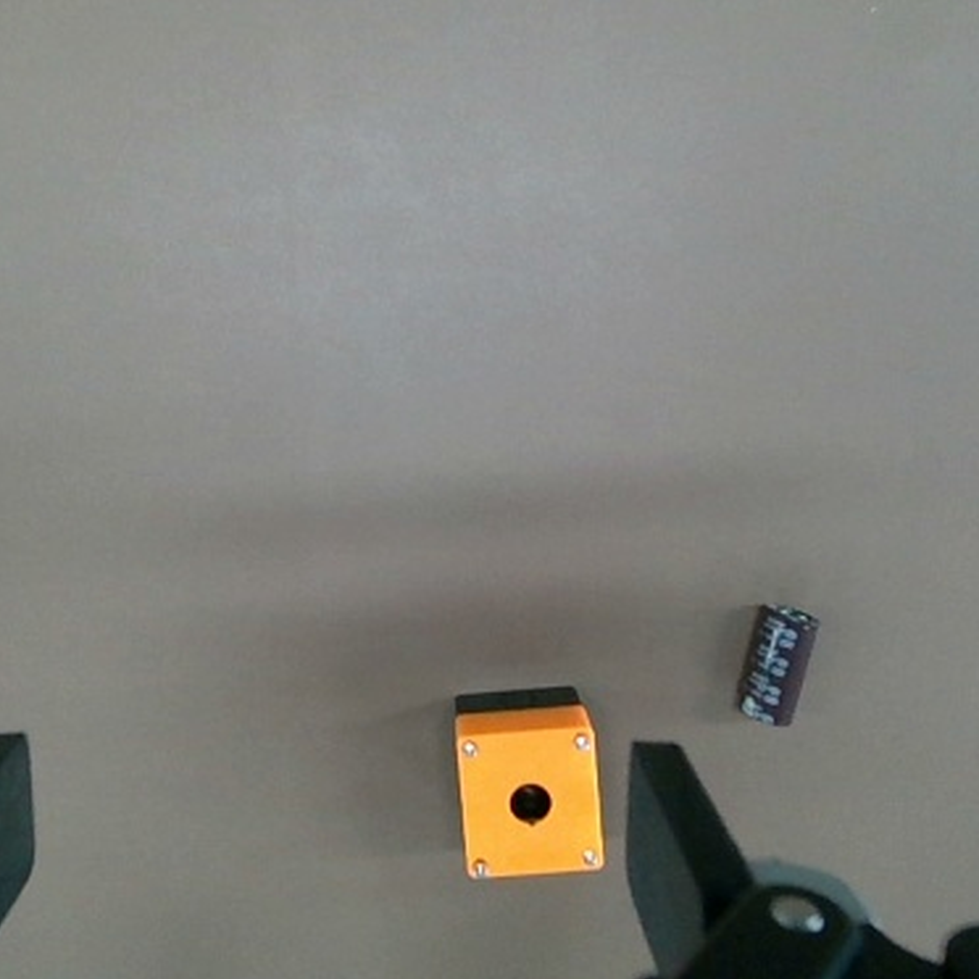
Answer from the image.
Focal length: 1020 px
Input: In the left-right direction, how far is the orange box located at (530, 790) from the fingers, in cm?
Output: 8.0 cm right
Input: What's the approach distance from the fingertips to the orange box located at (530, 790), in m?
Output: 0.358 m
